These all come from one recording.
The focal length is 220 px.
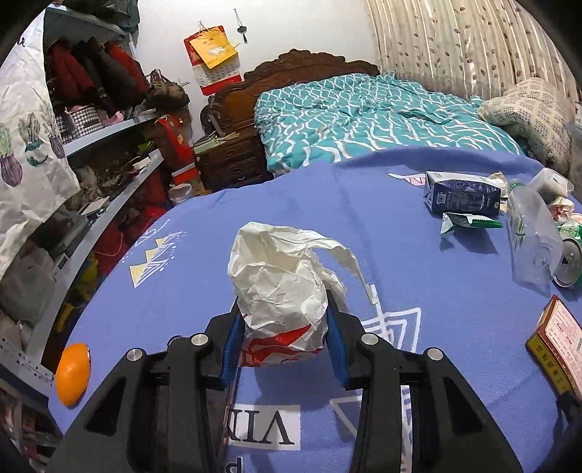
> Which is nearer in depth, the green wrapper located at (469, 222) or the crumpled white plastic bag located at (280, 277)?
the crumpled white plastic bag
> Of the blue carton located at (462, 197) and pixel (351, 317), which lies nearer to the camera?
pixel (351, 317)
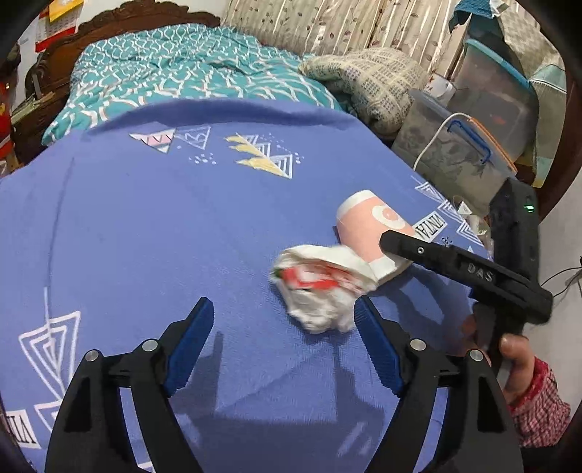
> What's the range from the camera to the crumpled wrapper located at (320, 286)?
about 13.5 centimeters
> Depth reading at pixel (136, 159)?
about 23.8 centimeters
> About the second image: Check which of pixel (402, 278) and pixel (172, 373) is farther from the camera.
pixel (402, 278)
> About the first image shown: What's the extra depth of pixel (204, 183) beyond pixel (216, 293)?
about 146.2 centimeters
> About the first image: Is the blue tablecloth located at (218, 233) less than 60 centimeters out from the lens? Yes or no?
yes
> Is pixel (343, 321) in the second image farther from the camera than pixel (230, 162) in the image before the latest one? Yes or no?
no
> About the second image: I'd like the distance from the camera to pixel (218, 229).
about 19.9 centimeters
